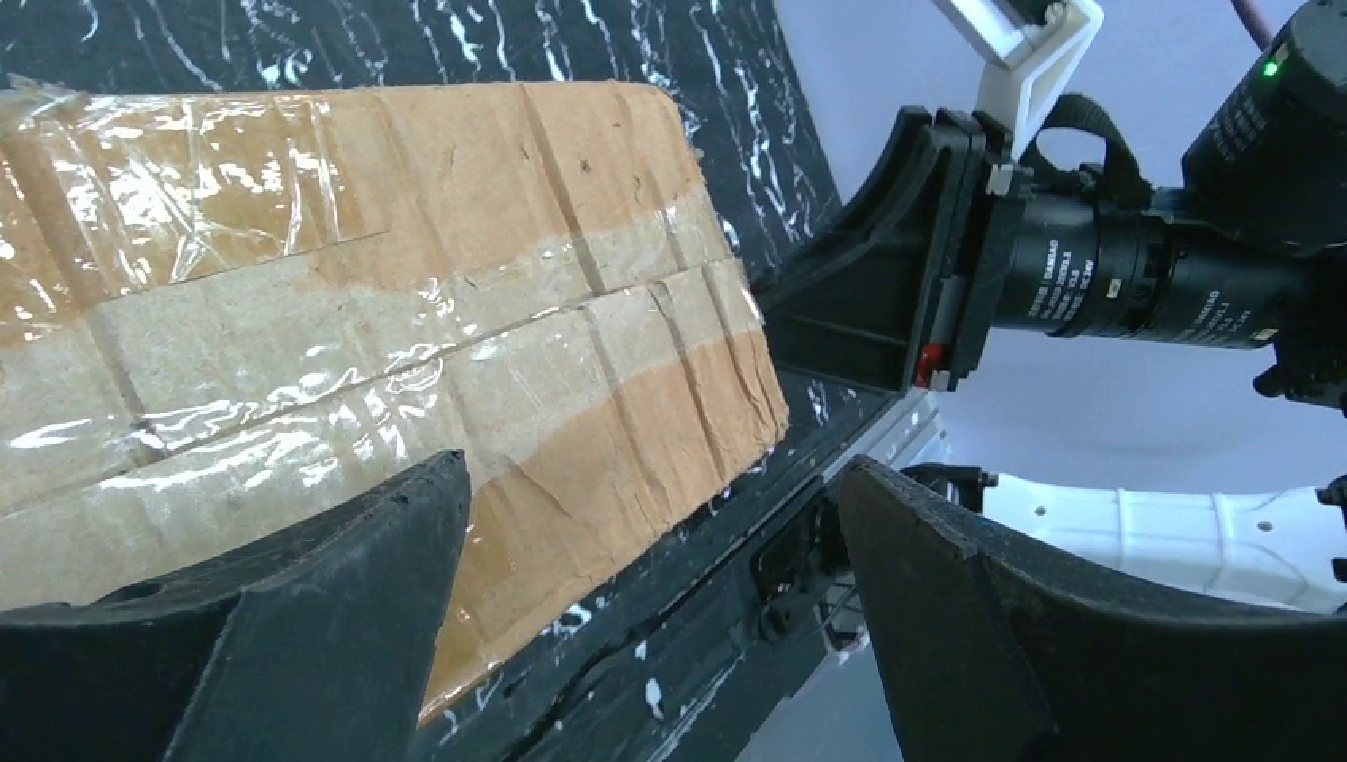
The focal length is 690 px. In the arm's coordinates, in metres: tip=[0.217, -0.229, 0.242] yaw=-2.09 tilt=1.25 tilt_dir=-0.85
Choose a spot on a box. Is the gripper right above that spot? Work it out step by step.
Box: at (348, 281)
Spot straight below the gripper: (567, 478)
Gap right in the image ≈ -0.054 m
Gap up in the image ≈ 0.038 m
Image right, in the arm's axes = (cos(yaw), sin(yaw)) = (cos(-2.09), sin(-2.09)) = (-0.496, -0.868)
Image up, in the arm's axes = (-sin(yaw), cos(yaw)) = (0.868, -0.496)
Move = gap right · image right + gap up · image up = -0.054 · (-0.496, -0.868) + 0.038 · (0.868, -0.496) = (0.060, 0.028) m
Goal = tip + move = (0.217, -0.229) + (0.060, 0.028) = (0.277, -0.201) m
Distance to move = √(0.060² + 0.028²) = 0.066 m
Lined up (within 0.02 m)? 0.066 ≥ 0.02, so no
